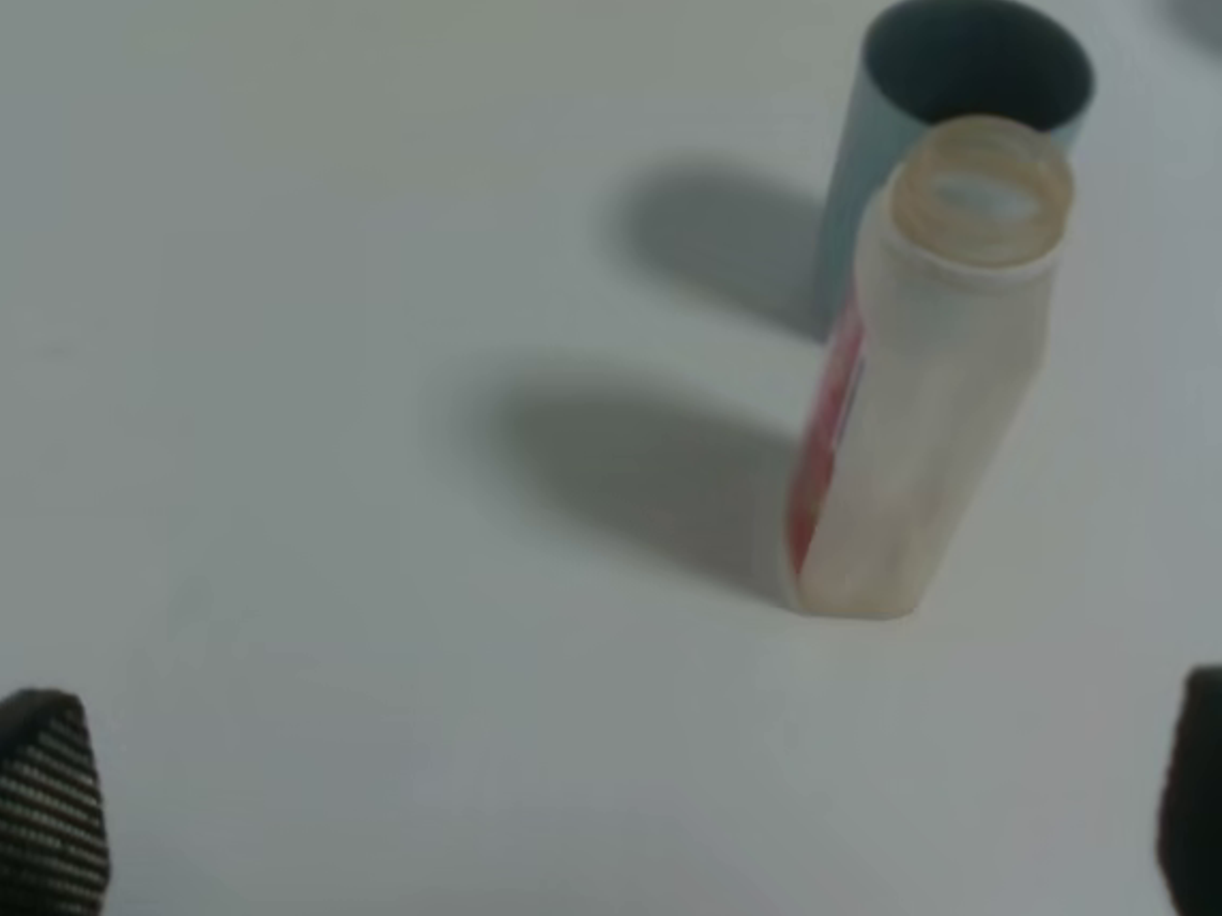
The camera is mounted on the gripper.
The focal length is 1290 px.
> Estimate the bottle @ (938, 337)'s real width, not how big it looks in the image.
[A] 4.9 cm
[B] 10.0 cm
[A]
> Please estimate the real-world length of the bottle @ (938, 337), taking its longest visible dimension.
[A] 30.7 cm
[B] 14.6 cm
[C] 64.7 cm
[B]
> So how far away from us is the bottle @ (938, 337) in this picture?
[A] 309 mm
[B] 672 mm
[A]
